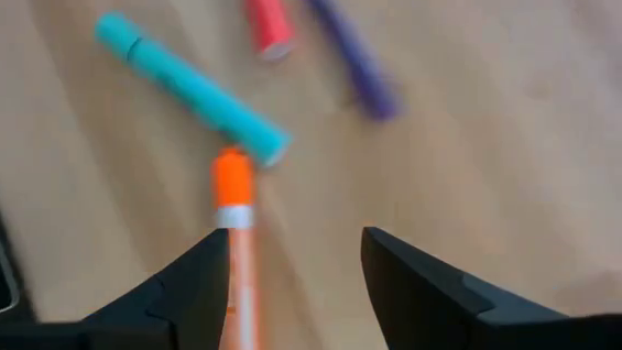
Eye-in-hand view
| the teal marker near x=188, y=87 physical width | 1.8 centimetres |
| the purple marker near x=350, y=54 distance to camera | 18.1 centimetres |
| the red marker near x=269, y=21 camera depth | 17.7 centimetres |
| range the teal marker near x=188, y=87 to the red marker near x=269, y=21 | 5.2 centimetres |
